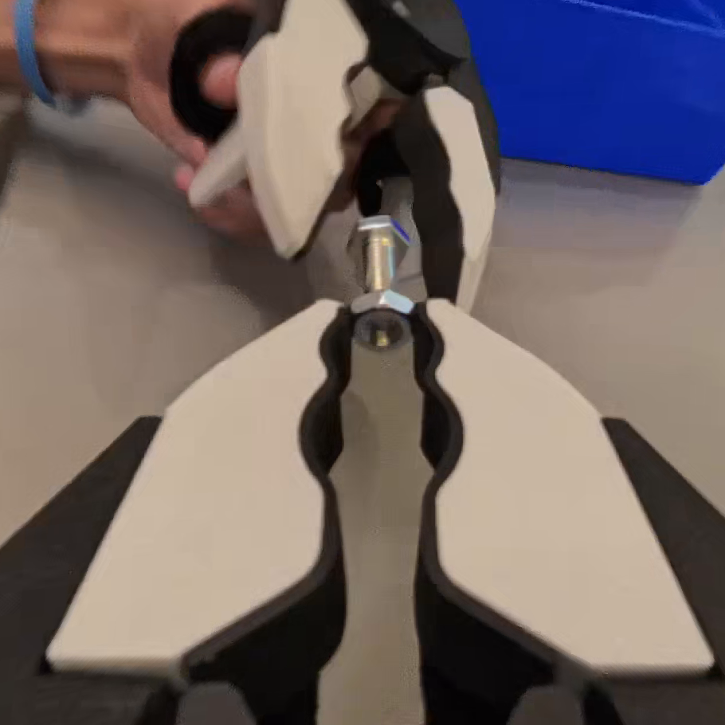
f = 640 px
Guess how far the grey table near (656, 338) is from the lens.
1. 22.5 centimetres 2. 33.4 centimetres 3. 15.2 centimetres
2.

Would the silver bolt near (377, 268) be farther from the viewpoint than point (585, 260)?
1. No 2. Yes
1.

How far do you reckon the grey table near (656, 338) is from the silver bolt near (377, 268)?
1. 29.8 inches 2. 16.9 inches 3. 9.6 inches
3.

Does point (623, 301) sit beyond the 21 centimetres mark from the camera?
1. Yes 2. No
1.

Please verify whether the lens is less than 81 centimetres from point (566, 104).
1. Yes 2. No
1.

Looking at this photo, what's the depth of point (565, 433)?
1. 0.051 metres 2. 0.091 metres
2.

